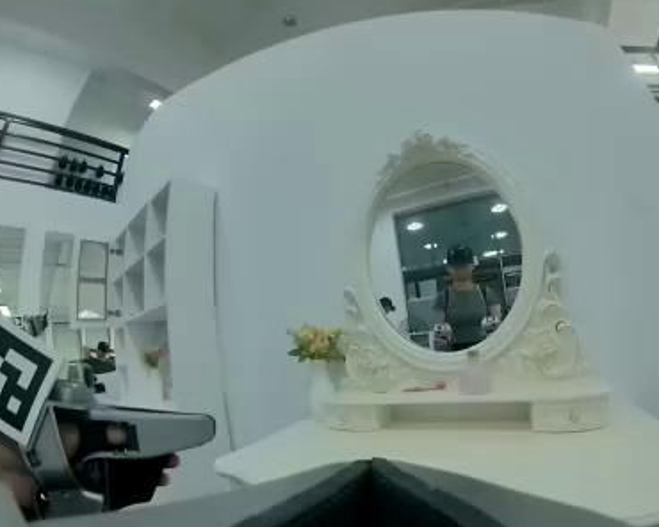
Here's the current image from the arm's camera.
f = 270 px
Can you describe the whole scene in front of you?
I see a white vanity with an ornate oval mirror against a pale curved wall, with a vase of flowers beside the mirror. A tall white shelving unit stands to the left, and a black railing is visible higher up. A hand holding a gripper device with a black-and-white marker is at the lower left, and a person in a dark cap is reflected in the mirror.

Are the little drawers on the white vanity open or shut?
The little drawers on the vanity are shut.

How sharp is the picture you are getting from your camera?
The picture is somewhat soft, with fine details looking blurry.

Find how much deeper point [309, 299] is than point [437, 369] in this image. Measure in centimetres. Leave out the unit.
33.4

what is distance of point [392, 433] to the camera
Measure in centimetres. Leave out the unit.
56.2

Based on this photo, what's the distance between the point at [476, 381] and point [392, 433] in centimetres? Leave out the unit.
24.8

